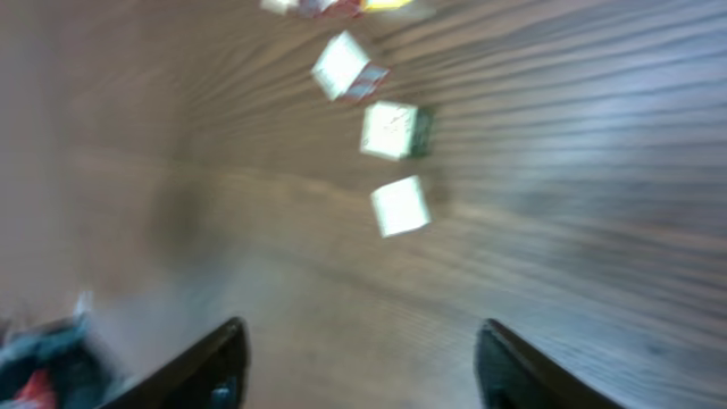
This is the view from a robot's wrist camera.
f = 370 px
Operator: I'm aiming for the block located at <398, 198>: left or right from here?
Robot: right
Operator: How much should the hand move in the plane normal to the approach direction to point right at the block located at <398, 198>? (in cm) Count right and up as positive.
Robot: 2.2, -2.0
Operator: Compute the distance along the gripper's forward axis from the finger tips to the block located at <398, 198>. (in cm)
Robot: 13.5
